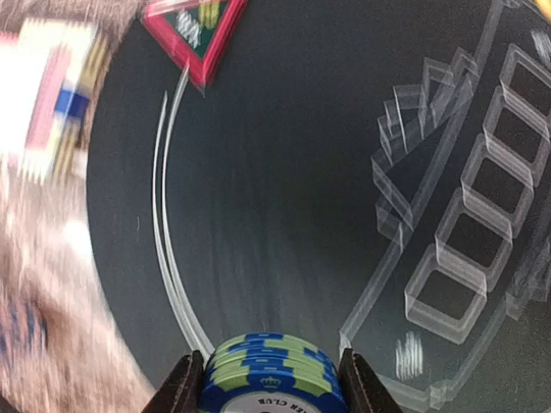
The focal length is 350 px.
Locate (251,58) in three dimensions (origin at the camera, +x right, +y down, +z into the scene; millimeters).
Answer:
(-13, -80, 179)

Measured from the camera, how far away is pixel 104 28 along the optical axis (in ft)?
0.60

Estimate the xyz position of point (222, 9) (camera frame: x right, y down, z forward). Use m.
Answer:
(-0.029, -0.111, 0.174)

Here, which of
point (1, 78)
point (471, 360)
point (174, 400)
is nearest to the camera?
point (174, 400)

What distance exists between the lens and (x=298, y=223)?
0.18 meters

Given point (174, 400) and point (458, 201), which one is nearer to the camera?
point (174, 400)

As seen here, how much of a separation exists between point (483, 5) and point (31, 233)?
0.33 m

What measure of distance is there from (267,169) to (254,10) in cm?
9.3

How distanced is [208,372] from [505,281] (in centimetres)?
18.4

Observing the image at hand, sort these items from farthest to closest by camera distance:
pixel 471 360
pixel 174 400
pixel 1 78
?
1. pixel 471 360
2. pixel 1 78
3. pixel 174 400

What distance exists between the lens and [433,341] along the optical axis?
7.14 inches

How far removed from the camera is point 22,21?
18.4cm

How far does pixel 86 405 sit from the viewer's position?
19.3cm

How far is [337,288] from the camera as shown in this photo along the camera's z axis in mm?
182

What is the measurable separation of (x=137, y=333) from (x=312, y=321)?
0.337 feet

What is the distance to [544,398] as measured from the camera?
0.18 meters

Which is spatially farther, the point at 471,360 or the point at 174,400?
the point at 471,360

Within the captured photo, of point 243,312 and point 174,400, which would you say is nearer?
point 174,400

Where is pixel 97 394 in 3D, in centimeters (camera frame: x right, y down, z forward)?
(-11.9, 12.8, 19.2)

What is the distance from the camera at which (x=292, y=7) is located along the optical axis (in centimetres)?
17.6

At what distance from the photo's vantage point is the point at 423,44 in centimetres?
17.5

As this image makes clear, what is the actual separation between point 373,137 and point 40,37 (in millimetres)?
208

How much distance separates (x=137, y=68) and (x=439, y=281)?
212 millimetres
